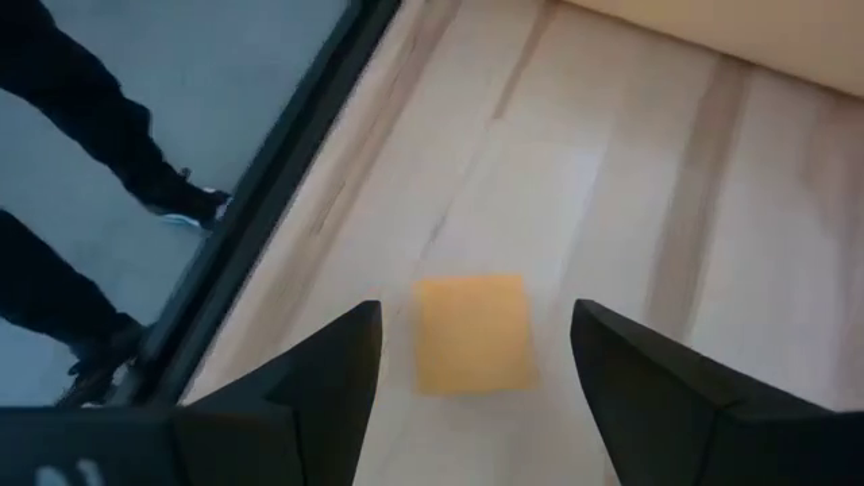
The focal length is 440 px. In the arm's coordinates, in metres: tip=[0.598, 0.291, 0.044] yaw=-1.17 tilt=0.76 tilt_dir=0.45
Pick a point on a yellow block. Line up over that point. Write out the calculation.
Yellow block: pixel (475, 355)
Spot straight below the gripper: (472, 346)
Gap right in the image ≈ 0.001 m
Gap up in the image ≈ -0.003 m
Image right, in the arm's axes = (cos(yaw), sin(yaw)) = (cos(-1.17), sin(-1.17)) = (0.390, -0.921)
Image up, in the arm's axes = (-sin(yaw), cos(yaw)) = (0.921, 0.390)
Move = gap right × image right + gap up × image up = 0.001 × (0.390, -0.921) + (-0.003) × (0.921, 0.390) = (-0.002, -0.002) m
New position = tip + move = (0.598, 0.291) + (-0.002, -0.002) = (0.596, 0.289) m
Length of the move = √((-0.002)² + (-0.002)²) = 0.003 m
Lined up to begin with (within 0.02 m)? 0.003 < 0.02, so yes
